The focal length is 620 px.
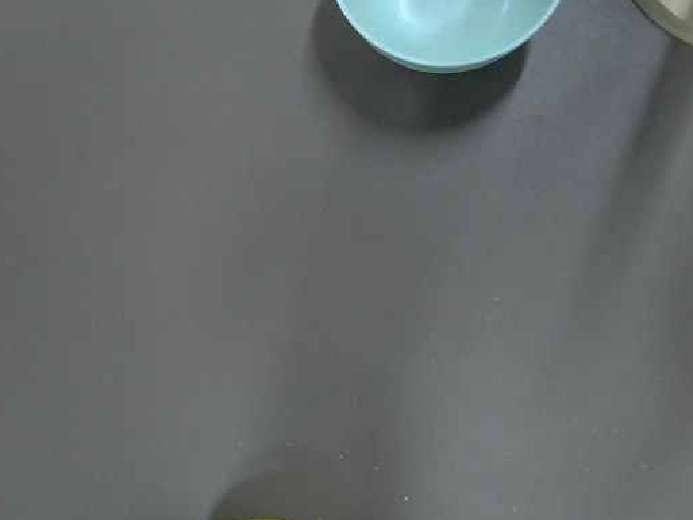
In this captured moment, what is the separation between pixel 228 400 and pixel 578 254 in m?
0.234

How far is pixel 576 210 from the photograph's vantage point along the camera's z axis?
378 millimetres

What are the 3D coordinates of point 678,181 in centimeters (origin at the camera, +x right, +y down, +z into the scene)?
(20.0, -4.7, 37.3)

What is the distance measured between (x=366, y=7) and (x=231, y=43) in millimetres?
95

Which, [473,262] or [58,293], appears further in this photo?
[58,293]

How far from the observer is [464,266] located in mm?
383

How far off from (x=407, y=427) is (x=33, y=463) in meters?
0.241

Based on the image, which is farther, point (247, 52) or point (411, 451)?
point (247, 52)

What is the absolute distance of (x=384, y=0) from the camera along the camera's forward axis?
1.260ft

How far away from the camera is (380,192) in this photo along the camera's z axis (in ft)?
1.284

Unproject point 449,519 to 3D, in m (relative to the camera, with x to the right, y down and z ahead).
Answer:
(0.062, 0.156, 0.376)

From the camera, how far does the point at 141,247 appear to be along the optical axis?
1.329 feet

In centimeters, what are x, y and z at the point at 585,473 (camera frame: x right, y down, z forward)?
(14.1, 12.6, 36.9)

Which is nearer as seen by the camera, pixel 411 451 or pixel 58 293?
pixel 411 451

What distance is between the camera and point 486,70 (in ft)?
1.275

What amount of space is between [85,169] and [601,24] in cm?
34.1

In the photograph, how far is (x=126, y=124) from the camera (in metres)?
0.411

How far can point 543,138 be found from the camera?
1.255 feet

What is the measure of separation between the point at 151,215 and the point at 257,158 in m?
0.078

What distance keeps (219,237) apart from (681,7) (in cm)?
31.4

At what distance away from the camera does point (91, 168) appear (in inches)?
16.21
